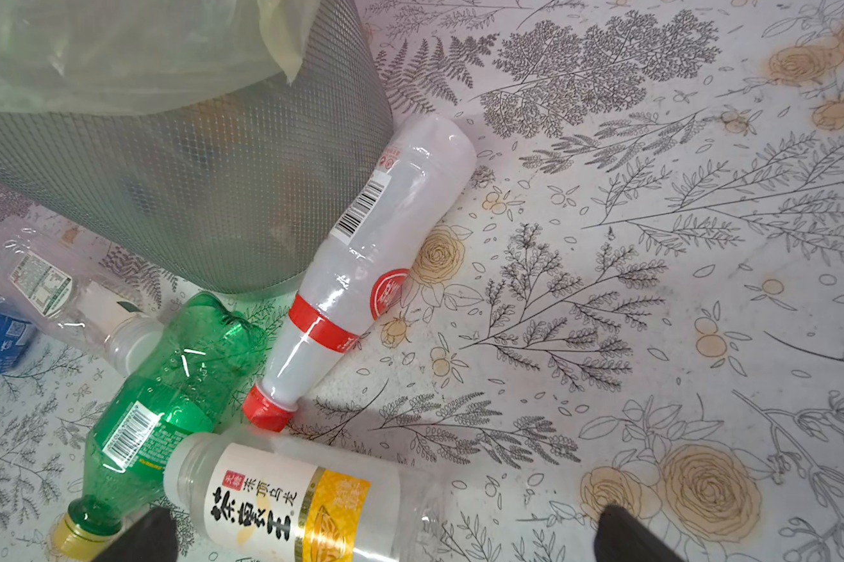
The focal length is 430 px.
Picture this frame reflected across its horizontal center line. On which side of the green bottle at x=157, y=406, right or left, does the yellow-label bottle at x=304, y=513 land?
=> Right.
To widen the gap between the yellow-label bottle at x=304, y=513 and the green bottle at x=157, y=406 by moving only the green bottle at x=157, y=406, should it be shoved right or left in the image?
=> Left.
